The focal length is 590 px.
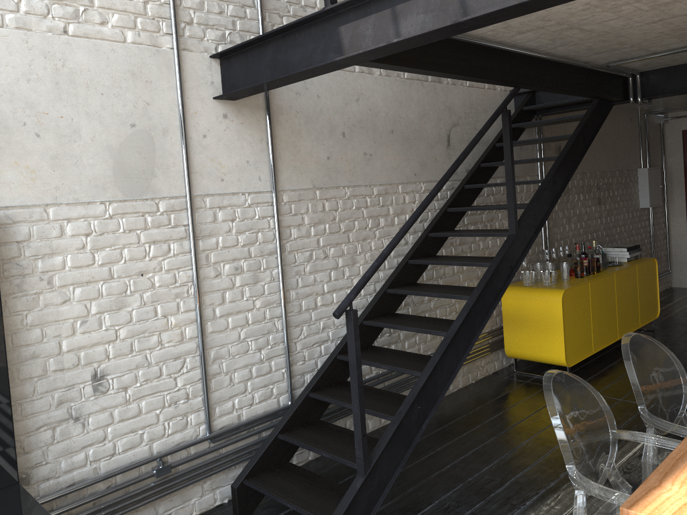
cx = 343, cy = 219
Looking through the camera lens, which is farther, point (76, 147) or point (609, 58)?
point (609, 58)

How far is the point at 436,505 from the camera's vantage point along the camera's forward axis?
313 centimetres

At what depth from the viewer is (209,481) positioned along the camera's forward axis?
3.26 m

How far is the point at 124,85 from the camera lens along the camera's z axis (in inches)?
117

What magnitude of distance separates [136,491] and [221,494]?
1.77 feet

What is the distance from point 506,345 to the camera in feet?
16.9

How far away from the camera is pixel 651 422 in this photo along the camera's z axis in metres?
2.40

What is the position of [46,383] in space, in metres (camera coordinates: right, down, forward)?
(-1.34, 0.75, 2.69)

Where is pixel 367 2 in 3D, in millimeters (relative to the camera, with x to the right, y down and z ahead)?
(101, -921, 2524)

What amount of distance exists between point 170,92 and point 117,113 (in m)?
0.32

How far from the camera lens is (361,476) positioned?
109 inches

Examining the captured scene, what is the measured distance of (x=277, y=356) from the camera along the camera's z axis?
11.8ft

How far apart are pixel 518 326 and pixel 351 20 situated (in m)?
3.36

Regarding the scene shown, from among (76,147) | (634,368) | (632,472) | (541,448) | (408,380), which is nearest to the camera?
(634,368)

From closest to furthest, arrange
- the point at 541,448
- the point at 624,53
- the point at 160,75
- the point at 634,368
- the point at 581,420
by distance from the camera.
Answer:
the point at 581,420
the point at 634,368
the point at 160,75
the point at 541,448
the point at 624,53

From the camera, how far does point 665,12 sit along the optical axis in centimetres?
303

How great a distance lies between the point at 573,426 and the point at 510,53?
2.27 metres

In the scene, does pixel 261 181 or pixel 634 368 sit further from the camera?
pixel 261 181

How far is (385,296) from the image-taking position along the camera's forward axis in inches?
156

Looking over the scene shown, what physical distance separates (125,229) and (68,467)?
3.73 feet

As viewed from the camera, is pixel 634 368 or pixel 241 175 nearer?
pixel 634 368

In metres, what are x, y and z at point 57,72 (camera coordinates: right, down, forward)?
(-1.32, -0.68, 2.75)

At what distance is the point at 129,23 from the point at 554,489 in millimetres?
3310
